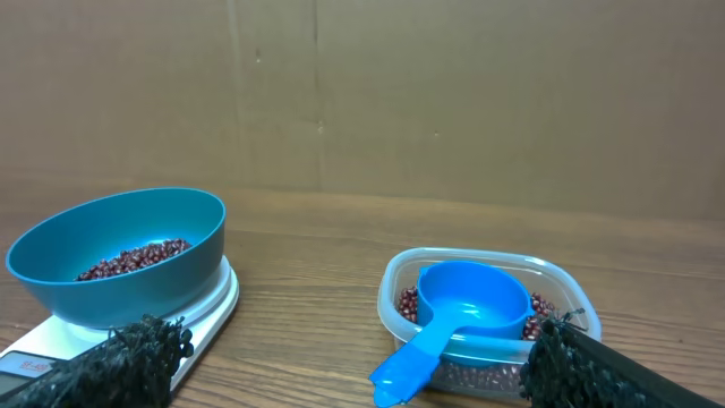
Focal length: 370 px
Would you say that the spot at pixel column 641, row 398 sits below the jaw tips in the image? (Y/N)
Y.

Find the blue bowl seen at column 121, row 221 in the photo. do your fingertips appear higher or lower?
Lower.

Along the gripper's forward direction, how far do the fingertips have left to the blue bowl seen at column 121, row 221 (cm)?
27.1 cm.

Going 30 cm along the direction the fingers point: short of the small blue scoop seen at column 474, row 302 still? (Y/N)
N.

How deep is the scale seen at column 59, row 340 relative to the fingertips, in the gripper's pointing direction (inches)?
6.3 in.

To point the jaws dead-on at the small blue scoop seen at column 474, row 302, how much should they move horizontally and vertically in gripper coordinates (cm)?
Right by 10.1 cm, down by 14.5 cm.

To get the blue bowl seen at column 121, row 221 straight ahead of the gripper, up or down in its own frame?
Down.

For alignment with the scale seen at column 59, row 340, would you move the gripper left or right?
Left.

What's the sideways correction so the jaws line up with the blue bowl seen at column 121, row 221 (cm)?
Left by 25.5 cm.

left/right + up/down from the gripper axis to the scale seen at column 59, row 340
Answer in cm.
Left by 25.7 cm, down by 16.5 cm.

